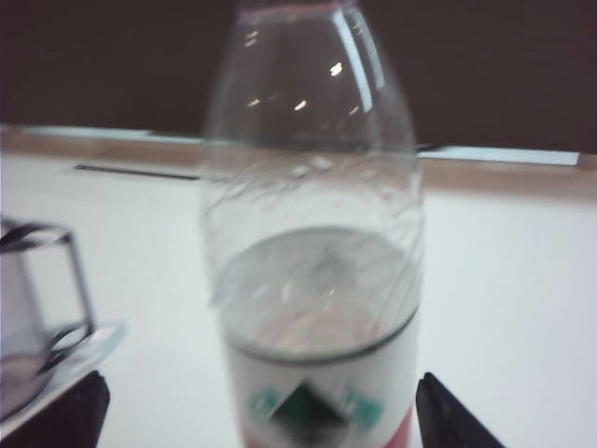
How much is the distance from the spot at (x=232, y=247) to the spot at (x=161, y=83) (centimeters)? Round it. 39 cm
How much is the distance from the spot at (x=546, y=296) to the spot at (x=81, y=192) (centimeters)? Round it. 54 cm
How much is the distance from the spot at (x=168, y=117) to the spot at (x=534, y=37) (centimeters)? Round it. 52 cm
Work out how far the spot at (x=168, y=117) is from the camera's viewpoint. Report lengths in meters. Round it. 0.69 m
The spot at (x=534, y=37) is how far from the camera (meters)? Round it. 0.44 m
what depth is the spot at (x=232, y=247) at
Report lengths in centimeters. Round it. 40 cm
